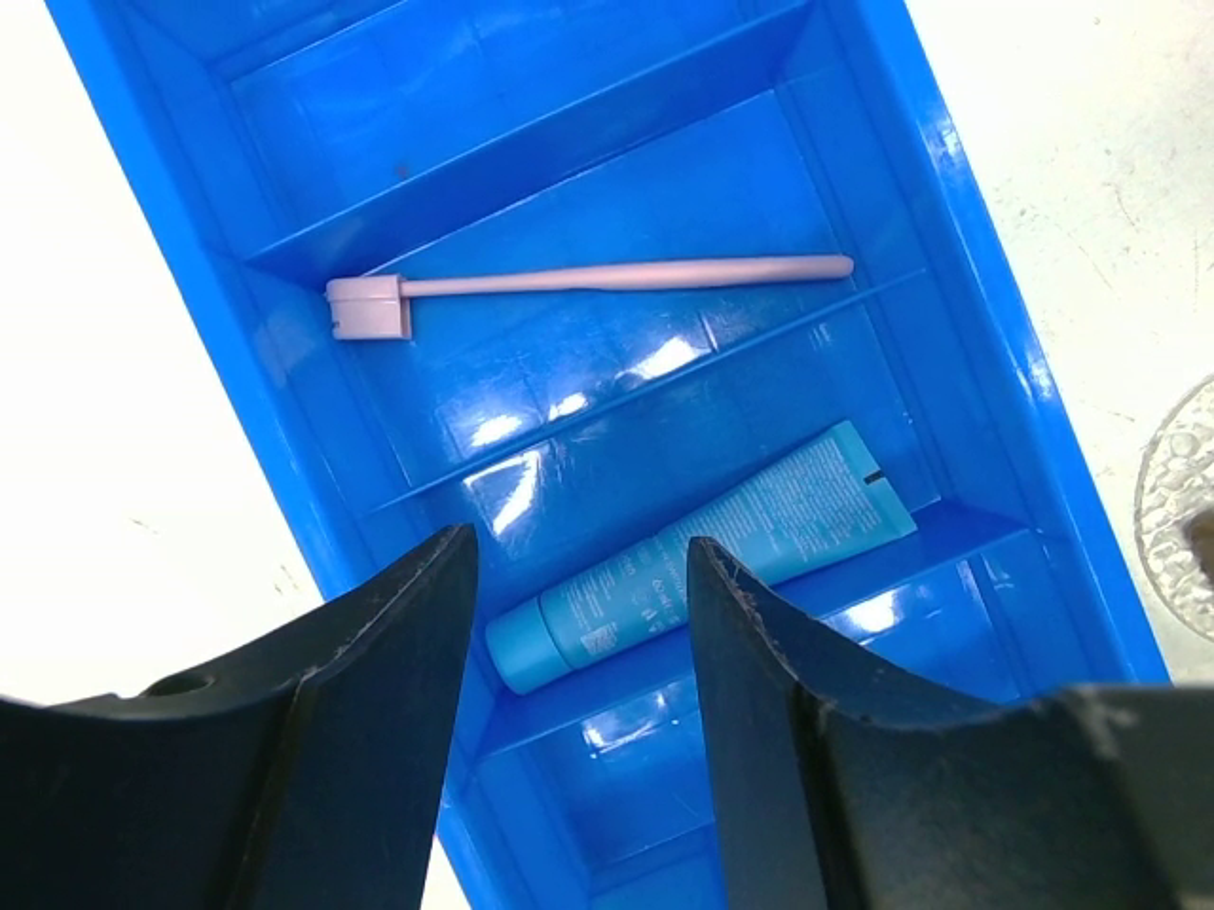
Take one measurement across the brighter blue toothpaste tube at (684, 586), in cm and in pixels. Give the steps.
True size ≈ 14.6 cm
Edges: (509, 686), (882, 474)
Apparent size = √((882 - 509)² + (686 - 474)²) = 429 px
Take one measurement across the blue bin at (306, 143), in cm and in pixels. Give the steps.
True size ≈ 19.5 cm
Edges: (280, 502), (974, 183)
Apparent size = √((974 - 280)² + (502 - 183)²) = 764 px
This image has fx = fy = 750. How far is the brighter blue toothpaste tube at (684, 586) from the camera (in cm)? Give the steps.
Distance from the camera = focal length · true size / apparent size = 750 · 14.6 / 429 = 25.5 cm
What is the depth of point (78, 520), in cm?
28.6
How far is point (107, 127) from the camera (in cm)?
19.1
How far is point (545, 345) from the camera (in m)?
0.270
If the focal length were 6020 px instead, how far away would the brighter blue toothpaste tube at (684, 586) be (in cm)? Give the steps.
Distance from the camera = focal length · true size / apparent size = 6020 · 14.6 / 429 = 204.9 cm
